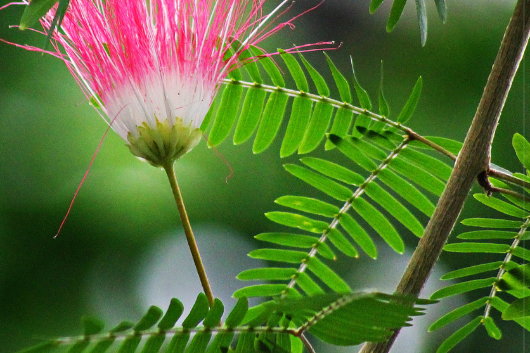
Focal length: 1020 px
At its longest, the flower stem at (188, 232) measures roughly 1.1 inches.
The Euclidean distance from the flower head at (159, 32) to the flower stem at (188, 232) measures 1.7 inches.
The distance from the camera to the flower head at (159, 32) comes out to 8.1 inches.
